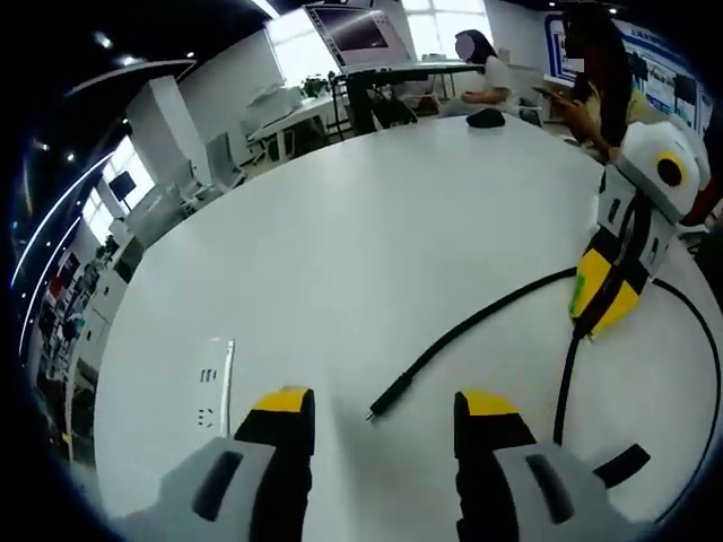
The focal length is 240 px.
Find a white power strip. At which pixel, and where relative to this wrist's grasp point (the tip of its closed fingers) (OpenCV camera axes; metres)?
(215,378), offset (-0.153, 0.044, 0.045)

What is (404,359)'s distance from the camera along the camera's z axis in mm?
151

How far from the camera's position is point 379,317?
0.579ft

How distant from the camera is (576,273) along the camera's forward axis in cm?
15.2

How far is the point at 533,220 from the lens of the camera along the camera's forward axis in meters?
0.20

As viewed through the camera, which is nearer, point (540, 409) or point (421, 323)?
point (540, 409)

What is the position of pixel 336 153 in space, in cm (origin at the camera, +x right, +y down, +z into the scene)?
(-9.1, -25.4, 43.3)

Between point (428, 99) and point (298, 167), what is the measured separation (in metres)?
2.05

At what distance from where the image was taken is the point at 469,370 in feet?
0.45

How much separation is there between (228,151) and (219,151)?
116 mm

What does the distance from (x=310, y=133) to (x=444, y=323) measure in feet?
7.81

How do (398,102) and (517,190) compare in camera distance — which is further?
(398,102)

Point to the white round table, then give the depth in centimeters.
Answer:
(373,215), 25.9 centimeters

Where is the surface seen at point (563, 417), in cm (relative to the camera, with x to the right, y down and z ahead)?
(11.2, 8.6, 9.5)

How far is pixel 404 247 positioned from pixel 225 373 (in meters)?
0.20

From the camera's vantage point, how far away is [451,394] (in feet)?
0.42

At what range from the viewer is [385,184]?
0.973ft

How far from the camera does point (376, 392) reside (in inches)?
5.56

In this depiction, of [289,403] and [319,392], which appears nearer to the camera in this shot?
[289,403]
